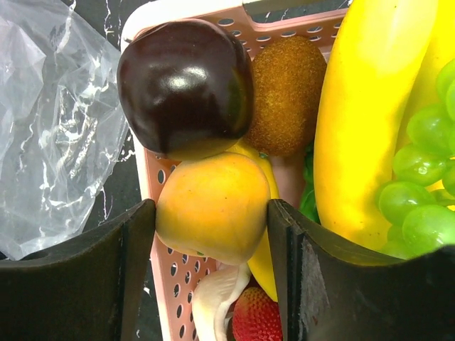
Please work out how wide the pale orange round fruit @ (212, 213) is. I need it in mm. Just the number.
54
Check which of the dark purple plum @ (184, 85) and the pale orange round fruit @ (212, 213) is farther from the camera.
pale orange round fruit
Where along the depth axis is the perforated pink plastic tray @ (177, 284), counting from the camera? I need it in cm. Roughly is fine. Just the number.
18
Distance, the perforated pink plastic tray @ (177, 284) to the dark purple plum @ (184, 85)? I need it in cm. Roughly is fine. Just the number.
13
